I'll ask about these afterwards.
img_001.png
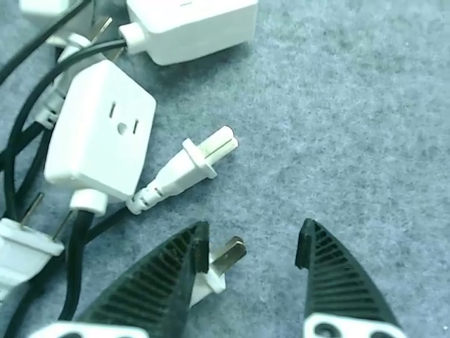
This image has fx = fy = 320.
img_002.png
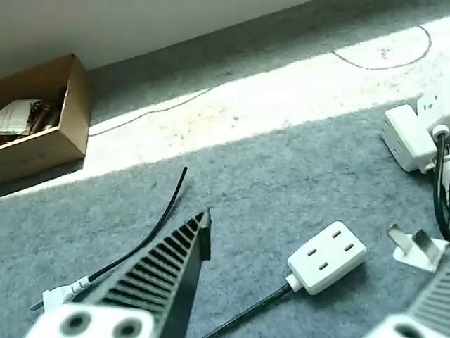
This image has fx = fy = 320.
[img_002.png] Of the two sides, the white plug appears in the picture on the right.
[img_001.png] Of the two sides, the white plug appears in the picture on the left.
